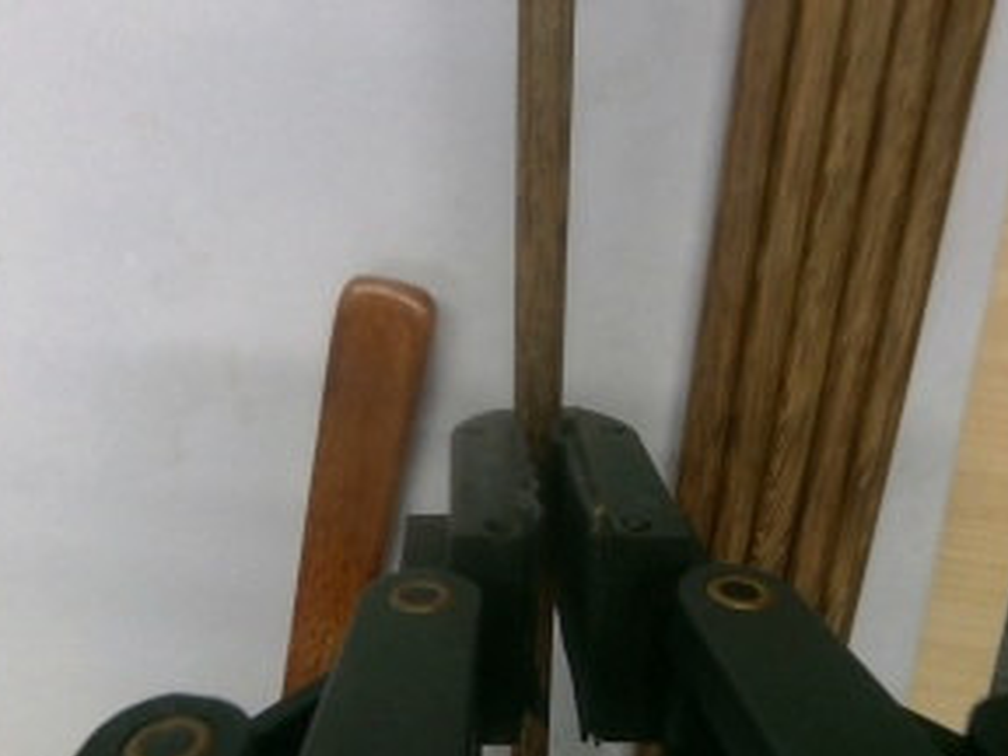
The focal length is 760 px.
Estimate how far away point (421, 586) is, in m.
0.073
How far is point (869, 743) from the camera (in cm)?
5.3
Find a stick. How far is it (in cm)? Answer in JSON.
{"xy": [383, 313], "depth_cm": 12.0}
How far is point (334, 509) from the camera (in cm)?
12.6
